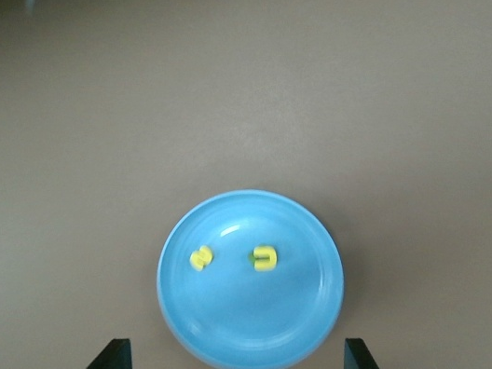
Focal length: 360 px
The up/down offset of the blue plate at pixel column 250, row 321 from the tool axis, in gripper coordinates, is 9 cm down.
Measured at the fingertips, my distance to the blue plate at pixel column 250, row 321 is 25 cm.
